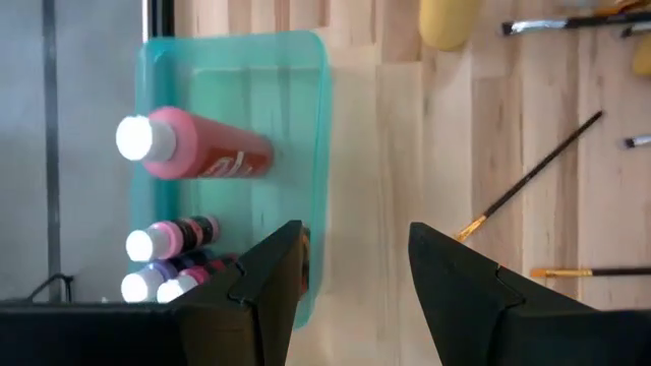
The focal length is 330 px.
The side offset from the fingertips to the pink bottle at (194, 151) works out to four inches left.
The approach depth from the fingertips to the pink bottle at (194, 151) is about five inches.
